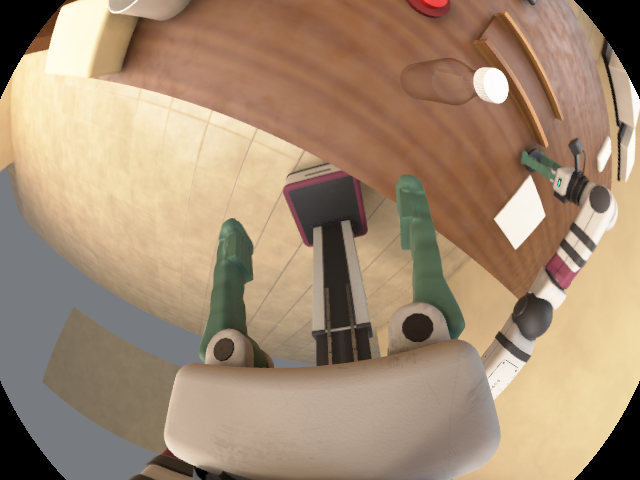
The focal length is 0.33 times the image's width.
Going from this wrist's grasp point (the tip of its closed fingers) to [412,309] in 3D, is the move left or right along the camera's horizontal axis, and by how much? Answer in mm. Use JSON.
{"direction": "right", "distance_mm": 29}

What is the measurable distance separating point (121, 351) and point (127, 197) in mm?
6245

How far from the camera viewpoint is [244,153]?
3.652ft

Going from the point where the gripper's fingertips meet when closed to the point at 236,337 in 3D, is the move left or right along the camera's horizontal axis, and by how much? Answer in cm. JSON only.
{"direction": "left", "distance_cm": 2.8}

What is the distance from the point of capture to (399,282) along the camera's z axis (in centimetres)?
188.3

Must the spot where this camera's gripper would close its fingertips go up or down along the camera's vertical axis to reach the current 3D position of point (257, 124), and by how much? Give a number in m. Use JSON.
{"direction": "up", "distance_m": 0.165}

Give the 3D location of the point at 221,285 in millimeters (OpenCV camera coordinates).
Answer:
(-48, 22, 93)

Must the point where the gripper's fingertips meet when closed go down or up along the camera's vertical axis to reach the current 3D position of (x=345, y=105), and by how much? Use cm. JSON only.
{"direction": "up", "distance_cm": 18.6}

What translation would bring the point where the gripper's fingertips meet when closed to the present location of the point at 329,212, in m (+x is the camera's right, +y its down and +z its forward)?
(0.051, -0.128, 0.972)

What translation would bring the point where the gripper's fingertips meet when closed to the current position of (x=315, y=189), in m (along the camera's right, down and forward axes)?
(-0.021, -0.232, 0.886)

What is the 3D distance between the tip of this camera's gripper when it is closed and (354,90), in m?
0.245

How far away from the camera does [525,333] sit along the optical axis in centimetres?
21.0

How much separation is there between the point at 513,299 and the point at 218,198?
2354 mm

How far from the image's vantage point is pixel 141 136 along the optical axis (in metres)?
0.940

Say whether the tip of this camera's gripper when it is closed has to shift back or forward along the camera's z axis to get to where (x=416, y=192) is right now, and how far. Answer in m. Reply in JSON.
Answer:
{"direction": "back", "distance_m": 0.030}

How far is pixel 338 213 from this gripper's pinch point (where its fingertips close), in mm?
990

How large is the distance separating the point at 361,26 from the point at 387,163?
236 millimetres

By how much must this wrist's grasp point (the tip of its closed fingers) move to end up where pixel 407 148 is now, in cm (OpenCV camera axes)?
(15.0, -13.8, 17.9)

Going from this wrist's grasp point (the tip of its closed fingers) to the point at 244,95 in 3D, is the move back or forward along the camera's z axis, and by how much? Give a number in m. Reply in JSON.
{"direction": "forward", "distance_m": 0.121}

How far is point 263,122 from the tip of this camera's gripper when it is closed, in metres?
0.242
